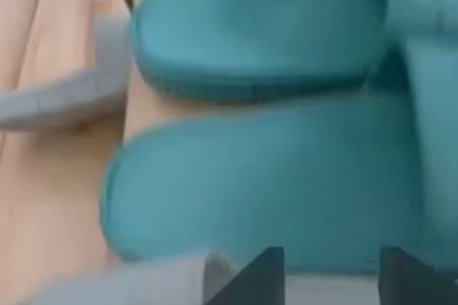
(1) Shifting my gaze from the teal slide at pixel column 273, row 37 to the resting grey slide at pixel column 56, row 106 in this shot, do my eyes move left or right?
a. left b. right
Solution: a
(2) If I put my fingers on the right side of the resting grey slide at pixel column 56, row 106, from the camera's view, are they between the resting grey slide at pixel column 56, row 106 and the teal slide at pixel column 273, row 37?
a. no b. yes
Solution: b
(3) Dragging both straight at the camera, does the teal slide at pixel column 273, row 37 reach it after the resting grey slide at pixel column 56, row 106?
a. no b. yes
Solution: a
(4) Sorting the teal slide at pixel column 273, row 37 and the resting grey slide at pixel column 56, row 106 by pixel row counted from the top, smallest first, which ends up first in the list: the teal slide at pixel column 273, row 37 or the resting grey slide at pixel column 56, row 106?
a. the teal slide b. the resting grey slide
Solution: a
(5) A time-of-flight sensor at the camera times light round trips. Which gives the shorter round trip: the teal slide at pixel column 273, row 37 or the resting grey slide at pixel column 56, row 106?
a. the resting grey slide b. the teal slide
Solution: b
